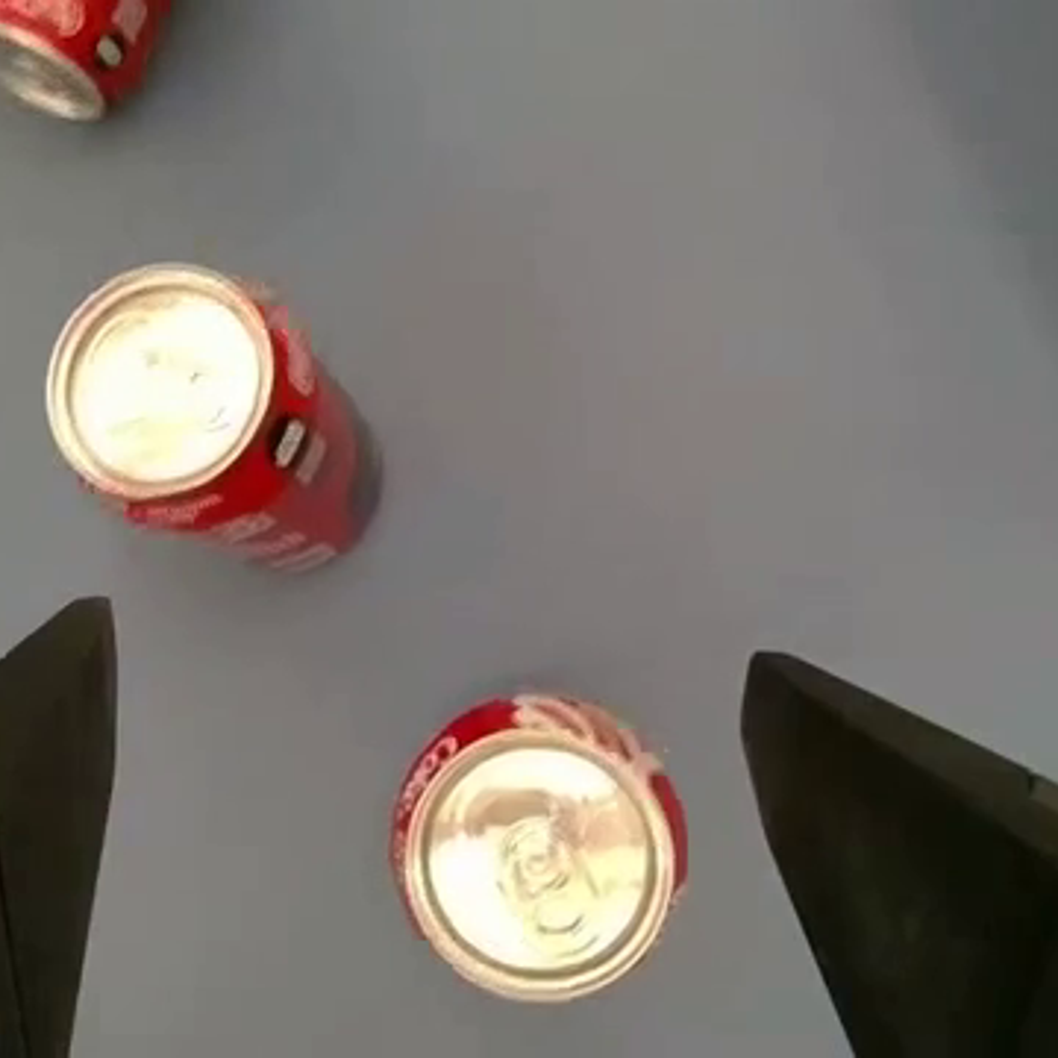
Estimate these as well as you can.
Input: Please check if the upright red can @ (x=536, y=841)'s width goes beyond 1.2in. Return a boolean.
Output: true
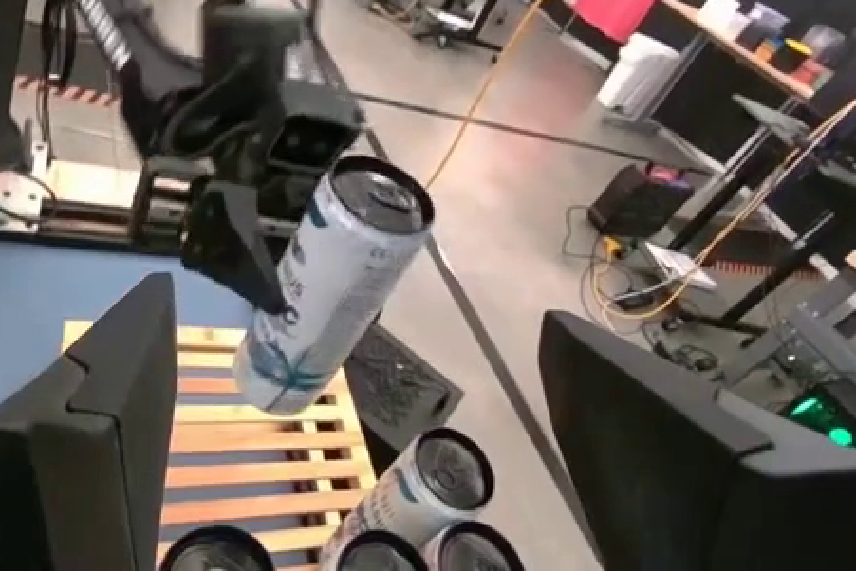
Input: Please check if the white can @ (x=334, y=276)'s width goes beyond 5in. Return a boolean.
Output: false
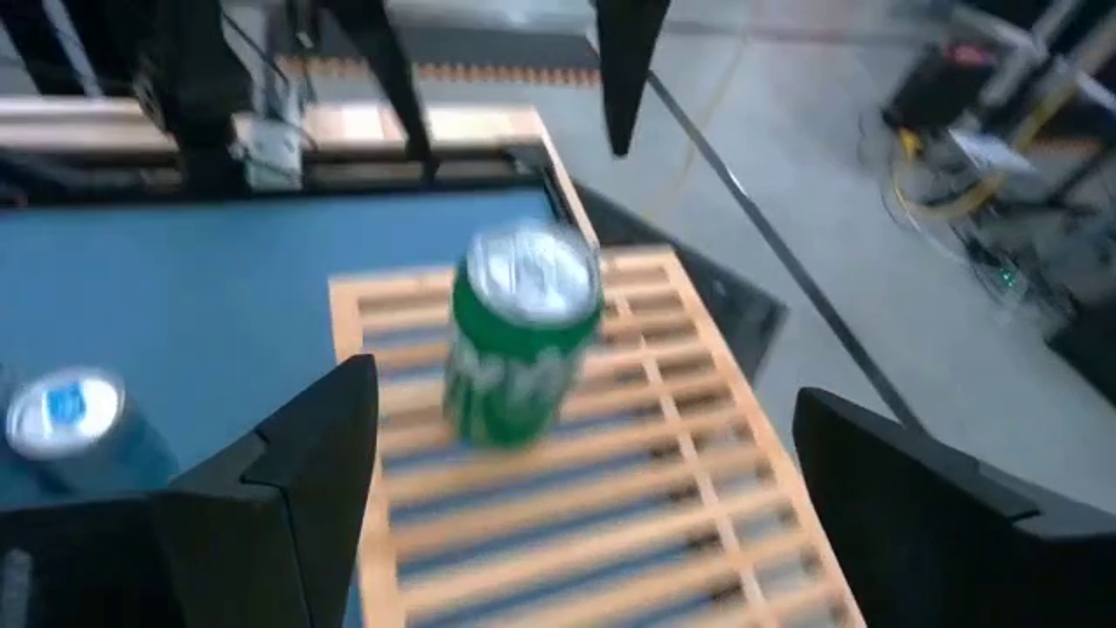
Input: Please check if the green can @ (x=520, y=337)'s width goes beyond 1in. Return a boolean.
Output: true
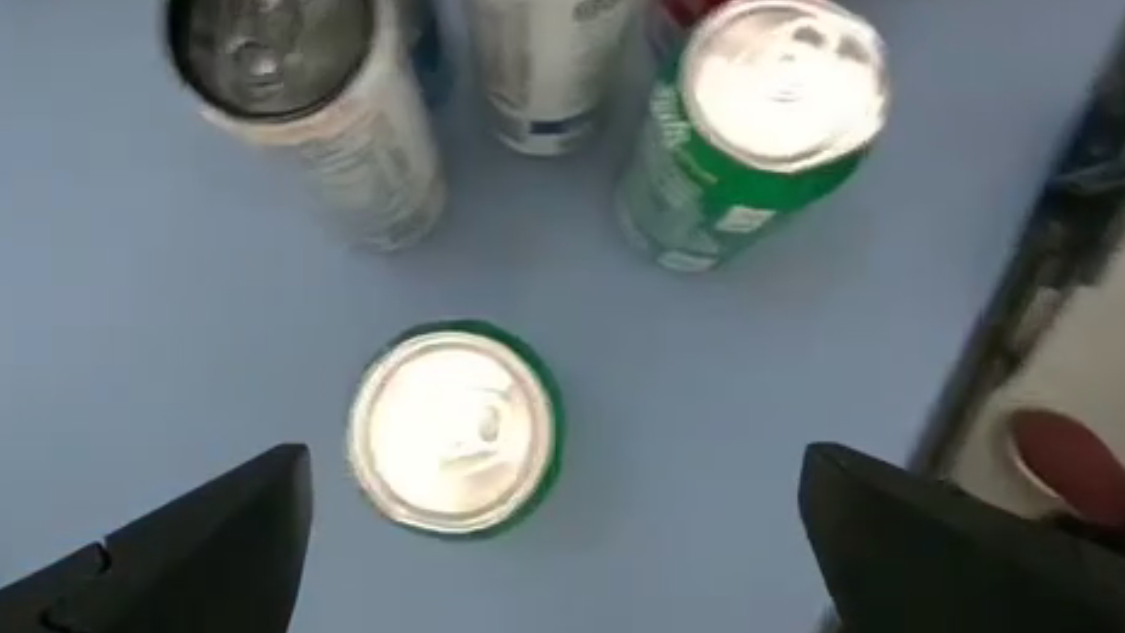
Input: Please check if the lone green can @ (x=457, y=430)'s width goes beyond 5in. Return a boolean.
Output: false
